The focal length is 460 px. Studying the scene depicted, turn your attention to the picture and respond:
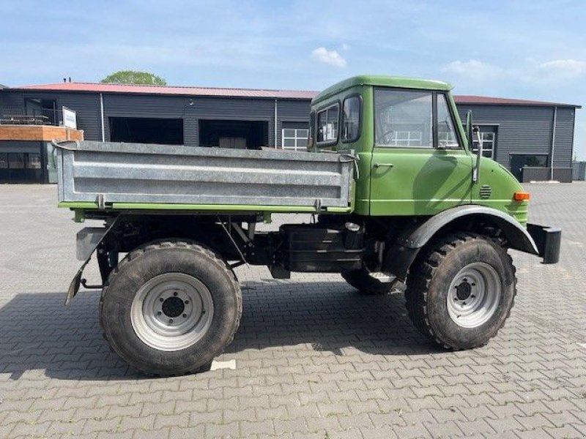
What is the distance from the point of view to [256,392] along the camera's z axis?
11.8 feet

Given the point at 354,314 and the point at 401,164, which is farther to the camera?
the point at 354,314

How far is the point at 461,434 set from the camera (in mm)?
3080

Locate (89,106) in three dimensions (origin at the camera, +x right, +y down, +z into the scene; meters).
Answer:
(-13.21, -7.36, 30.17)

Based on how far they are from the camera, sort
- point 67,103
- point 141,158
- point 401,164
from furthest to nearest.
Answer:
1. point 67,103
2. point 401,164
3. point 141,158

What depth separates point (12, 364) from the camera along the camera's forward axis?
13.4ft

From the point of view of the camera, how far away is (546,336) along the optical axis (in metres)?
4.84

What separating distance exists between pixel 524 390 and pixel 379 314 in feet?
6.52

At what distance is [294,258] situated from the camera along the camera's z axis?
4391 mm

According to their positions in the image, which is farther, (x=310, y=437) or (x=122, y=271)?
(x=122, y=271)

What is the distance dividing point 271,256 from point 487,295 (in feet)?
7.11

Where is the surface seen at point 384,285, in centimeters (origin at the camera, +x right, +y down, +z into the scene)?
(116, 83, 584)

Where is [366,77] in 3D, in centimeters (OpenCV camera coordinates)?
(68, -130, 426)

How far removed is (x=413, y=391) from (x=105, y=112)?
101ft

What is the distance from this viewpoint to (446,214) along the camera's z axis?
4.30m

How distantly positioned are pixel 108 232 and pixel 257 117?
28.3 meters

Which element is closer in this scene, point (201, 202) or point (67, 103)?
point (201, 202)

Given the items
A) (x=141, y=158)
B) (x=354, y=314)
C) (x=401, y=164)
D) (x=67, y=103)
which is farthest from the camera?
(x=67, y=103)

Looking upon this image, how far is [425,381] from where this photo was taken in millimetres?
3807

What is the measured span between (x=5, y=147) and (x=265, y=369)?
3152 cm

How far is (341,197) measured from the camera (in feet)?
13.3

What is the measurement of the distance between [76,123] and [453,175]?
1204 inches

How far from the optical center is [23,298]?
6.04 meters
